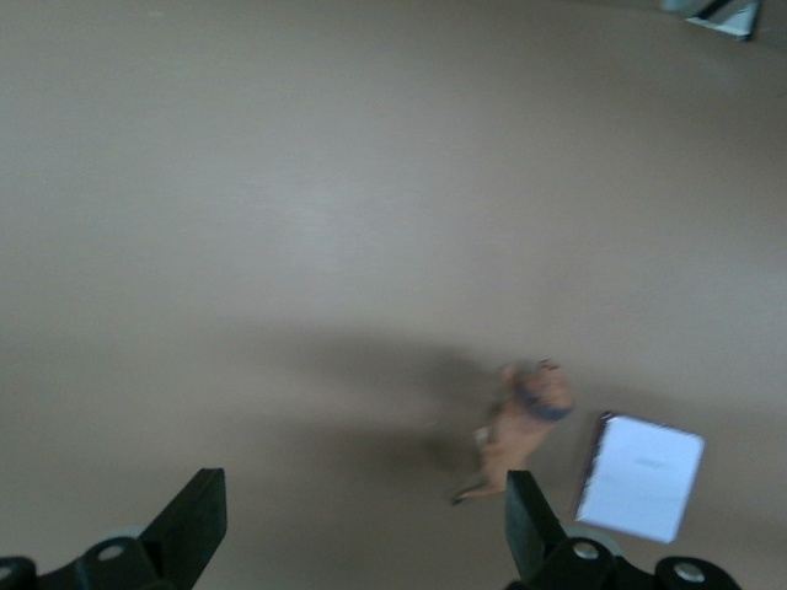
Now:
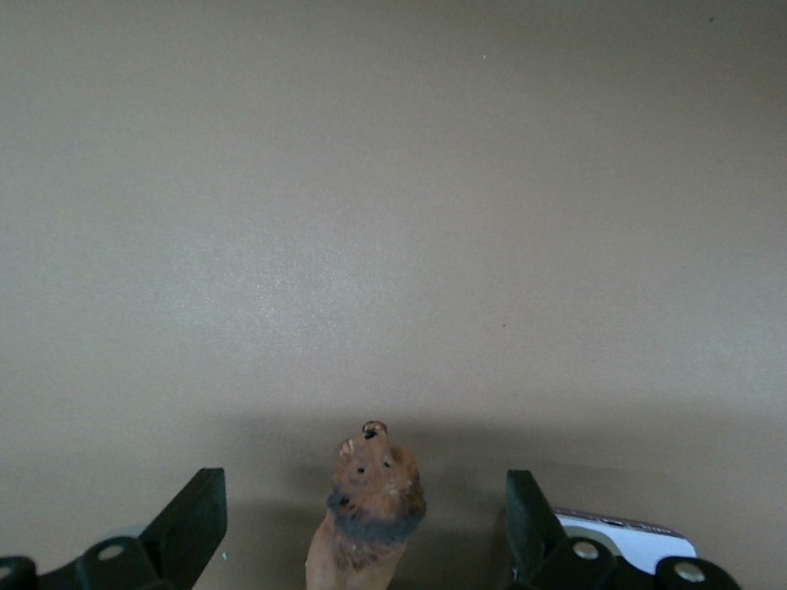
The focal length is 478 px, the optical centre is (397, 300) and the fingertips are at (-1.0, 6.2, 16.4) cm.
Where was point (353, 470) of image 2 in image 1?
[539, 384]
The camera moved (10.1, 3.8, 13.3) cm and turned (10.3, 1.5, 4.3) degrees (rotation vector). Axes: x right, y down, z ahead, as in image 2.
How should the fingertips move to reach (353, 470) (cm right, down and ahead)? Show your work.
In image 1: (539, 384)
Lens distortion: small
Without the rotation = (539, 384) rotated by (-10.3, -1.5, -4.3) degrees = (541, 464)
Parallax in x = 541 - 353 = 188 px
Pixels from centre = 541 - 397 = 144 px
Depth = (focal length * move right - pixels from centre * move ahead) / parallax = (478 * 10.1 - 144 * 13.3) / 188 = (4827.8 - 1915.2) / 188 = 2912.6 / 188 = 15.5 cm
Right of the camera = (x - centre x) * depth / focal length = (353 - 397) * 15.5 / 478 = -1.4 cm
Down from the camera = (y - centre y) * depth / focal length = (470 - 300) * 15.5 / 478 = 5.5 cm
From the fingertips = (right, down, depth) - fingertips = (-1.4, 5.5, 15.5) - (-1.0, 6.2, 16.4) = (-0.4, -0.7, -0.9) cm
Would closing now pinch that exact spot? yes
